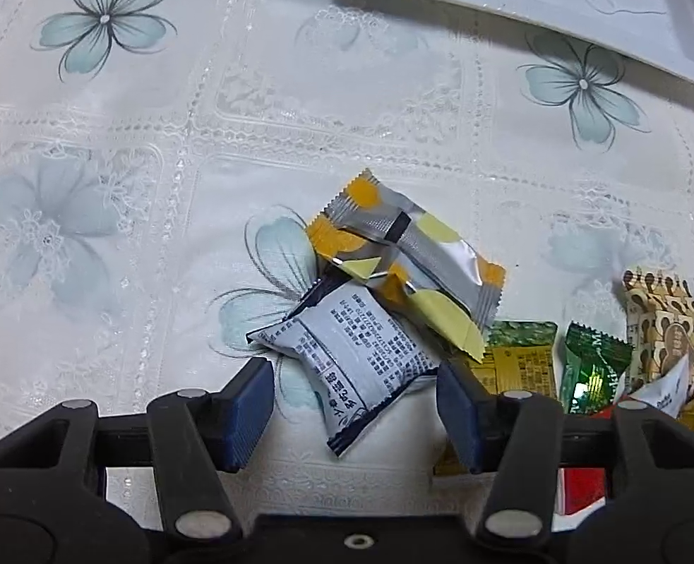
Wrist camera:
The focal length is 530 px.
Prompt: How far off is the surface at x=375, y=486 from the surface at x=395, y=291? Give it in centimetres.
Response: 7.5 centimetres

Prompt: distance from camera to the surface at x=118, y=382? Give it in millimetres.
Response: 189 millimetres

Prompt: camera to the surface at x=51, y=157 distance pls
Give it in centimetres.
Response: 20.8 centimetres

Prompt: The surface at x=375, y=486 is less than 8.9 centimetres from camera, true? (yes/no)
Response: no

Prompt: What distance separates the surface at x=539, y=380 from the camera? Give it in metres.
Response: 0.179 metres

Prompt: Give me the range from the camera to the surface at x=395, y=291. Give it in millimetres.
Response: 185 millimetres

